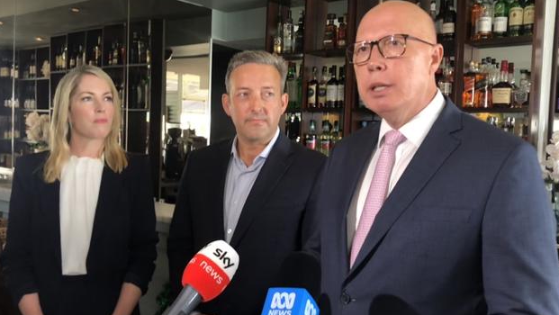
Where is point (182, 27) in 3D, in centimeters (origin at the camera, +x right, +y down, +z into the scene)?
(-92, -123, 477)

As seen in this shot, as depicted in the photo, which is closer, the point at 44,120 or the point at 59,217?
the point at 59,217

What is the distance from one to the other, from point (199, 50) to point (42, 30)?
1373mm

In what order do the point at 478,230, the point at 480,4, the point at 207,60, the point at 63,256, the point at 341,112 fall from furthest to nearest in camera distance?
1. the point at 207,60
2. the point at 341,112
3. the point at 480,4
4. the point at 63,256
5. the point at 478,230

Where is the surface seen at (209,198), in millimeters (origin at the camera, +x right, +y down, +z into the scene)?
(-209, 122, 1497)

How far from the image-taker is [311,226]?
1.40 metres

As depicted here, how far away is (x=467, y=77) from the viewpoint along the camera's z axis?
10.8 feet

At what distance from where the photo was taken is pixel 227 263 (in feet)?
2.72

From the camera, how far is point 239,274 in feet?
4.62

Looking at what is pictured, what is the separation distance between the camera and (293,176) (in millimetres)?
1458

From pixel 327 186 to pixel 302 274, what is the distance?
9.4 inches

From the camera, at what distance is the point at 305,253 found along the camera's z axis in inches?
47.1

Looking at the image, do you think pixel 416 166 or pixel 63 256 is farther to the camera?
pixel 63 256

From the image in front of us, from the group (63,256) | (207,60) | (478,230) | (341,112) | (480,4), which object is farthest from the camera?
(207,60)

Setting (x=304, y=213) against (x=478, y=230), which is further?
(x=304, y=213)

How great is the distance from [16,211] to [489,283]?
4.12ft

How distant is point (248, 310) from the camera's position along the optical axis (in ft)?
4.59

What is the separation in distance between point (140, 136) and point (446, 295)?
4076 mm

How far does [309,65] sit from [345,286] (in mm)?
3247

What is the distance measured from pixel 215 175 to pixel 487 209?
2.90 ft

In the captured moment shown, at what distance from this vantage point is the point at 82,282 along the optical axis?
1420 mm

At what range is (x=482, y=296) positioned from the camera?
87 centimetres

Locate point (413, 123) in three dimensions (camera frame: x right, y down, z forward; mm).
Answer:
(267, -67, 1008)
